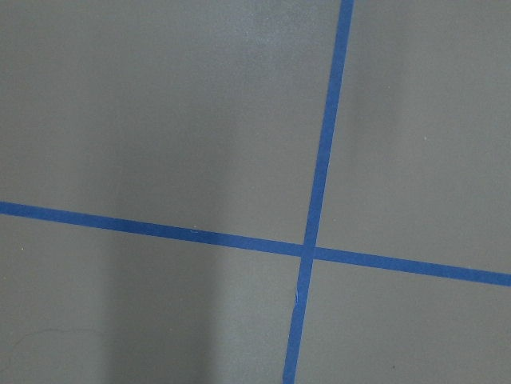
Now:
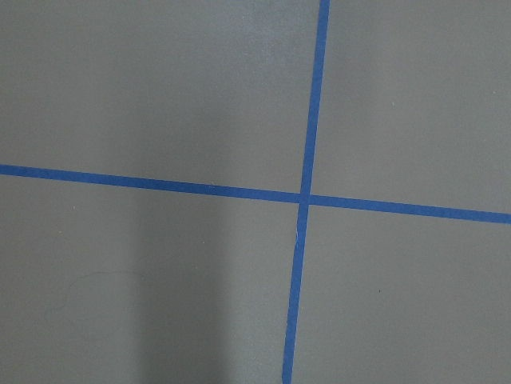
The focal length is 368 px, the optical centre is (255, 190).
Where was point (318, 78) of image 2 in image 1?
[334, 102]
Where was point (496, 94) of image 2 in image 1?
out of view
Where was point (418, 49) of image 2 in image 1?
[461, 71]
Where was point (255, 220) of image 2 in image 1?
[247, 275]
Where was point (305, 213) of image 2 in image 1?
[308, 269]
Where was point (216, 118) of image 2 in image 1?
[203, 146]
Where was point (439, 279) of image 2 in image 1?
[466, 355]
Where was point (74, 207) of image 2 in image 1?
[23, 249]
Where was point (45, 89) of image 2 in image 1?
out of view
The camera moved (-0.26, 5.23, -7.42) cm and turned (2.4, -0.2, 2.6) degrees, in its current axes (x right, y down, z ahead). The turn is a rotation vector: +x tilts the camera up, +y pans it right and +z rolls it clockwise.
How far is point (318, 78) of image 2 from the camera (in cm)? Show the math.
Same point in image 1: (334, 102)
Lens distortion: small
Without the rotation = (334, 102) rotated by (-2.4, 0.2, -2.6) degrees = (331, 115)
Disparity in y = 115 − 78 = 37 px
Pixels from centre = 115 − 190 = -75 px
Depth = (focal length × move down − pixels from centre × move ahead) ÷ disparity = (368 × 5.23 − (-75) × (-7.42)) ÷ 37 = (1924.64 − 556.5) ÷ 37 = 1368.14 ÷ 37 = 37.0 cm
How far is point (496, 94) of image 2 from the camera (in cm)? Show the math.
Same point in image 1: out of view, so can't triangulate
Estimated depth ≈ 37.2 cm
